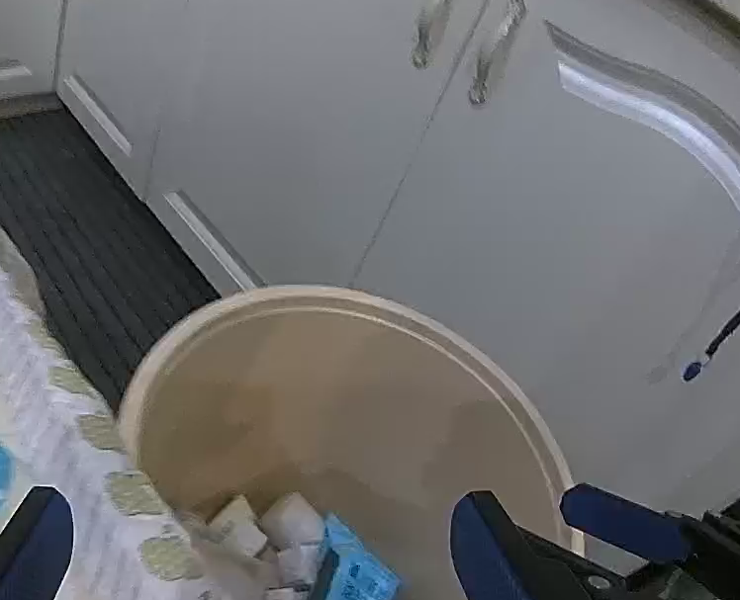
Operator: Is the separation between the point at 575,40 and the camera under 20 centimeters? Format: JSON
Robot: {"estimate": false}
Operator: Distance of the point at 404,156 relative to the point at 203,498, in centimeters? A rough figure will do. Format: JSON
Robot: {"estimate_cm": 38}
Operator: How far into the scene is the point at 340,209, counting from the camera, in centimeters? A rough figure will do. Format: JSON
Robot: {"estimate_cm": 69}
